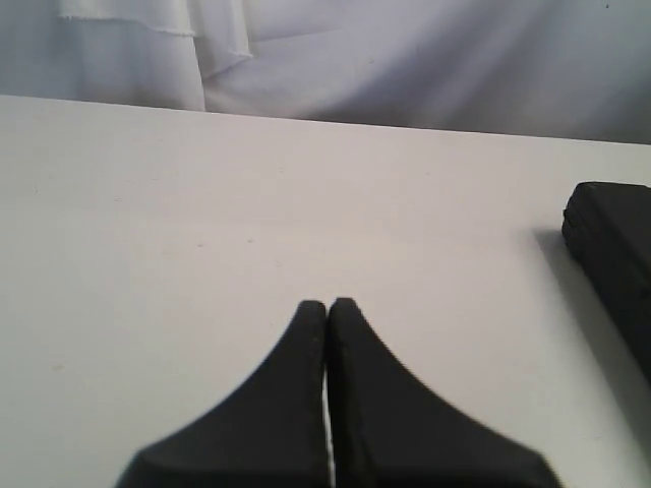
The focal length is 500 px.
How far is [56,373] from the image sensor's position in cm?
31.9

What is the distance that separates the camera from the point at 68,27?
2.668 feet

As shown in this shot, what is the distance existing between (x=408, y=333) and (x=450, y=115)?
23.74 inches

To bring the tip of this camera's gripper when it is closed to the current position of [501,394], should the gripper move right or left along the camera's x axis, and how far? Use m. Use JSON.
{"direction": "right", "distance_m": 0.111}

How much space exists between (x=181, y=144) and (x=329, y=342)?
539 millimetres

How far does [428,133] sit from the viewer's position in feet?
2.144

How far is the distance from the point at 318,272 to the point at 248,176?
0.577ft

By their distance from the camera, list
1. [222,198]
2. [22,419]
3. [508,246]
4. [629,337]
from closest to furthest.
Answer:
[22,419], [629,337], [508,246], [222,198]

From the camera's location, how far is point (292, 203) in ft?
1.634

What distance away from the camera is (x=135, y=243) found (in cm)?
43.4

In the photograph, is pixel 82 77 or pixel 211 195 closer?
pixel 211 195

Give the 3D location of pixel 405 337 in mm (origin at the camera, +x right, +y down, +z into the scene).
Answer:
(58, 82, 357)

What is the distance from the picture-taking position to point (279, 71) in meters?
0.874

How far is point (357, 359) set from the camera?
8.7 centimetres

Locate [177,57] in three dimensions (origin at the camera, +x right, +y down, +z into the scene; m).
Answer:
(-0.238, -0.268, 0.822)

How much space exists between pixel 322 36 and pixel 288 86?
0.350 feet

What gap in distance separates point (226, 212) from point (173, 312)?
0.135 m

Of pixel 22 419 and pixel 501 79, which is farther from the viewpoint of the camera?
pixel 501 79

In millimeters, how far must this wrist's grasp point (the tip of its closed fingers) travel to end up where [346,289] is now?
278

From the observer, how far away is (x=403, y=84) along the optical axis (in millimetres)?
852

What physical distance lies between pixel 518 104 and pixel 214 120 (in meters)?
0.520

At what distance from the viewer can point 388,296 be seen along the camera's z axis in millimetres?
392

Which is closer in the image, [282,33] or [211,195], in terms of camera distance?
[211,195]

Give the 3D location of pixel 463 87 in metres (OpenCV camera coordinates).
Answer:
(0.235, -0.225, 0.848)

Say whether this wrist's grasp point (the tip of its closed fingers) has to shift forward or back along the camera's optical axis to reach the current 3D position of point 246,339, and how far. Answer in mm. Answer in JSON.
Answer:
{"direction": "forward", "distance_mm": 230}

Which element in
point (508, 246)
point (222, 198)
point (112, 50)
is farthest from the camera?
point (112, 50)

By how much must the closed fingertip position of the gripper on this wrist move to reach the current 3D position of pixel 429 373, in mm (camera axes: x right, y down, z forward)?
(68, 68, 211)
